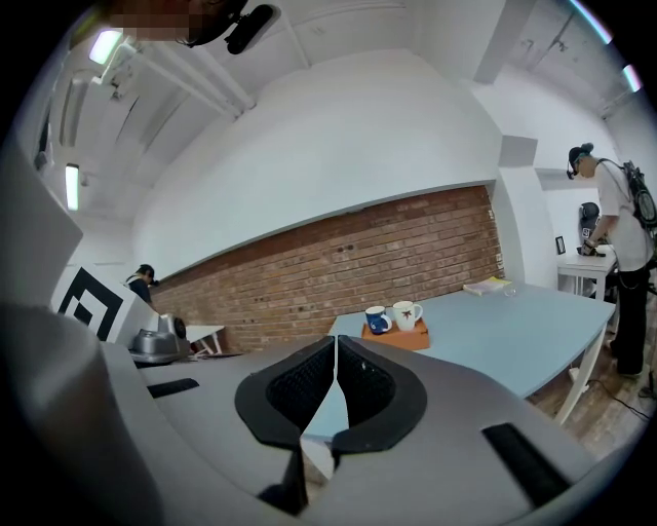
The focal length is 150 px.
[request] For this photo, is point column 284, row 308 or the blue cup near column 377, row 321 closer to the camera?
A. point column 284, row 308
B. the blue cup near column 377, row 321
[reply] B
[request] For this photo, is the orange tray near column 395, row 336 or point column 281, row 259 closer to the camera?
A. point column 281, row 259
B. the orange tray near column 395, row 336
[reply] B
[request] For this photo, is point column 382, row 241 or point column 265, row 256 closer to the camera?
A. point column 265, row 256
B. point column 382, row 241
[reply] B
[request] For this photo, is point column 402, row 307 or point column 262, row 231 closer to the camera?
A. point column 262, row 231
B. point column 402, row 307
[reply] B
